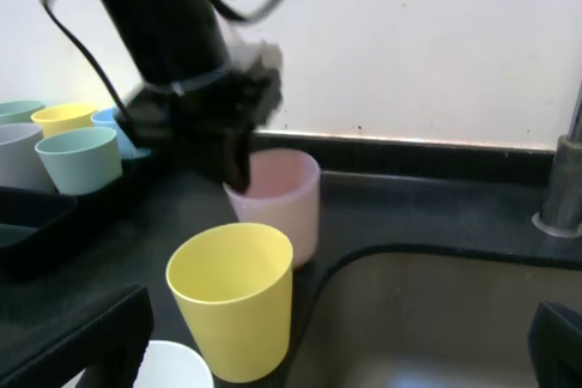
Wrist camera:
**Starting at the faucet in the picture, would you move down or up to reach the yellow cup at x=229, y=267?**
down

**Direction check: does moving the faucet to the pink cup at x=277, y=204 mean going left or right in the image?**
left

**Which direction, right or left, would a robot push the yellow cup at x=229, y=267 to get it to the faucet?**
right

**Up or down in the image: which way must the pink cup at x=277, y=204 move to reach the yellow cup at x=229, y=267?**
down

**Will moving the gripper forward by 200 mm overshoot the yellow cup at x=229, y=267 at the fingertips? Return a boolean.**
True

